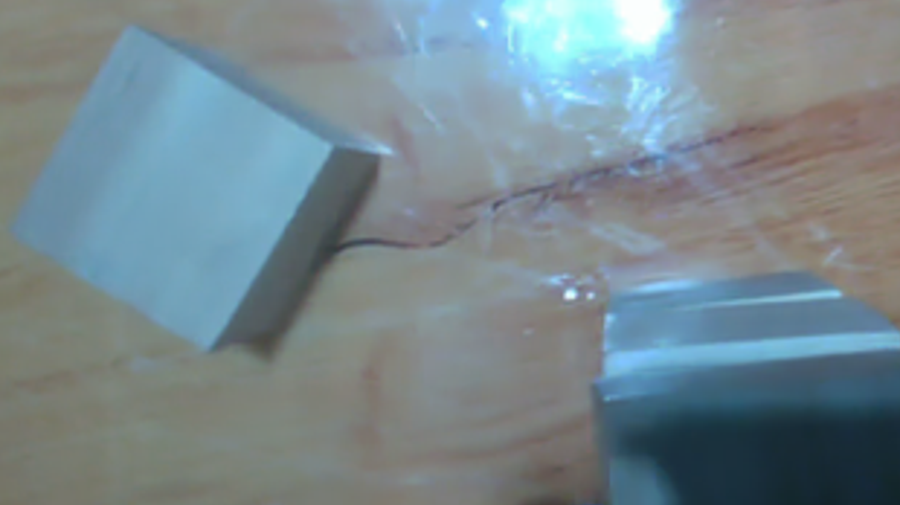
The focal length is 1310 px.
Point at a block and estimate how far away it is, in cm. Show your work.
Pixel: (198, 190)
Edges: (128, 303), (260, 84)
Apparent size = sqrt((260 - 128)^2 + (303 - 84)^2) = 256 px
Real size ≈ 6.3 cm
Depth = focal length * real size / apparent size = 1310 * 6.3 / 256 = 32.2 cm
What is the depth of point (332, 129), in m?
0.366
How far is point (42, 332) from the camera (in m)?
0.383
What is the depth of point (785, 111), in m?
0.376
